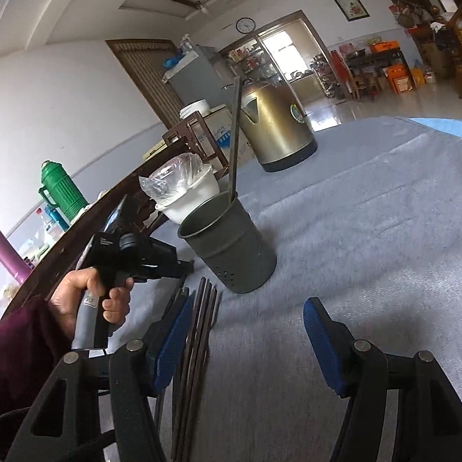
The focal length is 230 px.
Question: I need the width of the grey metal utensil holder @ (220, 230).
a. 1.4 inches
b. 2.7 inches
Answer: b

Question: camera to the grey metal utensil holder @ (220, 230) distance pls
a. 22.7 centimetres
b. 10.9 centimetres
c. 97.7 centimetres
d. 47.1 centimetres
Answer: a

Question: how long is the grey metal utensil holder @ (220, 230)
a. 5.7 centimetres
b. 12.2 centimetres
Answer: b

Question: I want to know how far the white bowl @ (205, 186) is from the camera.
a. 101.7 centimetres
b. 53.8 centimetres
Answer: b

